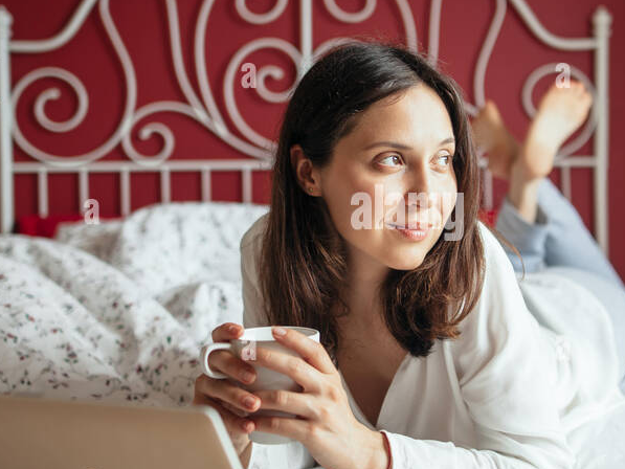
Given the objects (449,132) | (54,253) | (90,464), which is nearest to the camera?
(90,464)

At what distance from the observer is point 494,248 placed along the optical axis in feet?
3.40

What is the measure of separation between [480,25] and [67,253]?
148 centimetres

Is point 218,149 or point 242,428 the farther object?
point 218,149

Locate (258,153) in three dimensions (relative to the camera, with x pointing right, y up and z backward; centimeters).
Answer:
(-16, 24, -261)

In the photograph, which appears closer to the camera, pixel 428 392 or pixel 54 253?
pixel 428 392

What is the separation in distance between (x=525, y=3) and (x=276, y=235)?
1.80 meters

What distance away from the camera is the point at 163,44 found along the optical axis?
2660 mm

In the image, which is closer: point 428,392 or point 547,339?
point 428,392

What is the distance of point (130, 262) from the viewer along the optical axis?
1925mm

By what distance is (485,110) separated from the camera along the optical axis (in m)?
2.22

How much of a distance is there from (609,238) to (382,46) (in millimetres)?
1826

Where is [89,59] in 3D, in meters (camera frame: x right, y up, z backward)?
(-0.67, 0.53, -2.67)

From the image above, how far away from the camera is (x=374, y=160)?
36.6 inches

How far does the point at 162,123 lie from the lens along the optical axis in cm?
266

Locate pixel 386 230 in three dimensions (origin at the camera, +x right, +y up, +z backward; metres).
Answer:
(0.08, 0.00, -0.92)

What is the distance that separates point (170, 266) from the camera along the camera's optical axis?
1950 millimetres

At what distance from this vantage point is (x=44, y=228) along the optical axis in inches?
98.1

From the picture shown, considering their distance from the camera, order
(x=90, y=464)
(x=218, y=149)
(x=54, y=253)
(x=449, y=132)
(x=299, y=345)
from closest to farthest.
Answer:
1. (x=90, y=464)
2. (x=299, y=345)
3. (x=449, y=132)
4. (x=54, y=253)
5. (x=218, y=149)

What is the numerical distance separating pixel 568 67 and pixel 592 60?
8 cm

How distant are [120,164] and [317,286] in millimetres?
1666

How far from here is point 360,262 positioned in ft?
3.45

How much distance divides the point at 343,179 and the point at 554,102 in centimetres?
125
